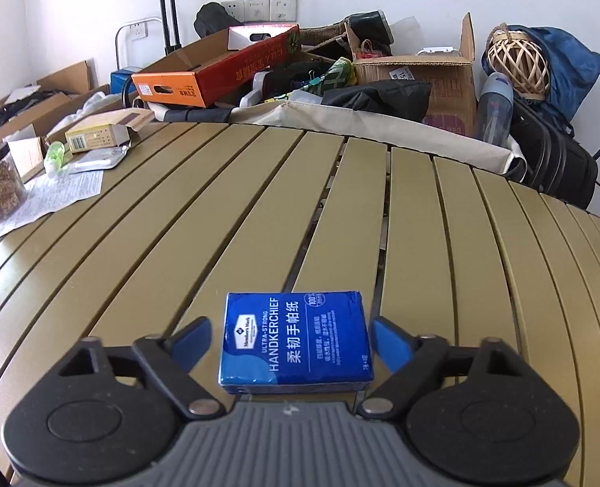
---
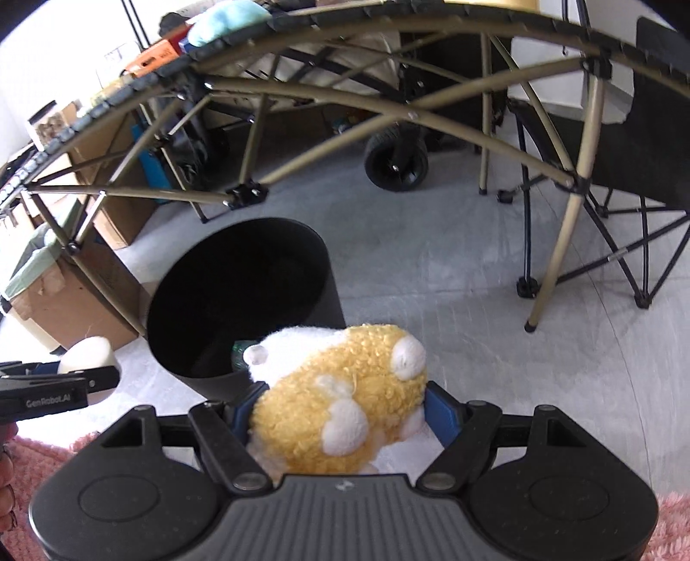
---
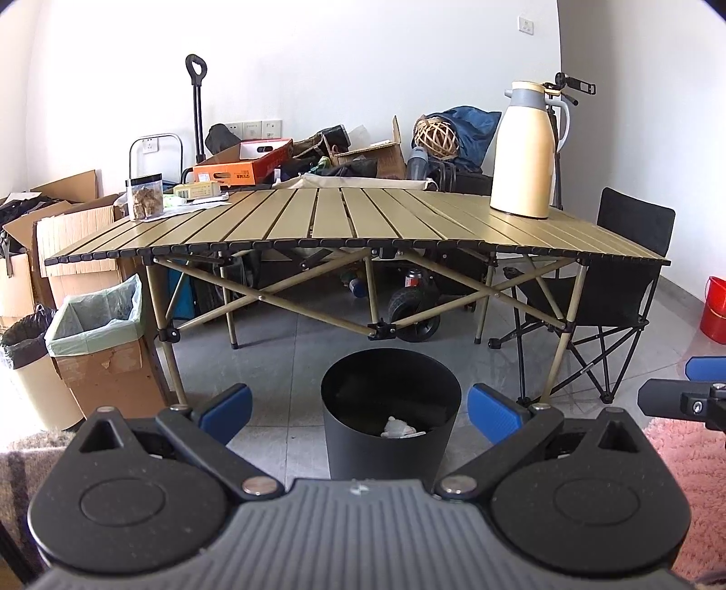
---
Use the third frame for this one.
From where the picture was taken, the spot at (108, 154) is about 121 centimeters away.
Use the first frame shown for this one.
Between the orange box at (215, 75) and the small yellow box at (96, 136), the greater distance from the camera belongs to the orange box.
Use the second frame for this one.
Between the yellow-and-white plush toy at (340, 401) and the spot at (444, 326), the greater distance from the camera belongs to the spot at (444, 326).
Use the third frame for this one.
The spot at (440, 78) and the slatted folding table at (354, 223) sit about 123 centimeters from each other.
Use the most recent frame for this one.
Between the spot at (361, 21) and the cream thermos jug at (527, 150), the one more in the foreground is the cream thermos jug at (527, 150).
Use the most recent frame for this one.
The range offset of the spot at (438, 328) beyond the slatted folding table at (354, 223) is 71 centimeters.
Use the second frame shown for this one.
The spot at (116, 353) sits 67 centimeters from the camera.
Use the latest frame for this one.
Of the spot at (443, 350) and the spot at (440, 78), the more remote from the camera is the spot at (440, 78).
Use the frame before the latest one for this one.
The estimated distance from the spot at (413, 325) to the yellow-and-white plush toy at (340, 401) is 49 centimeters.
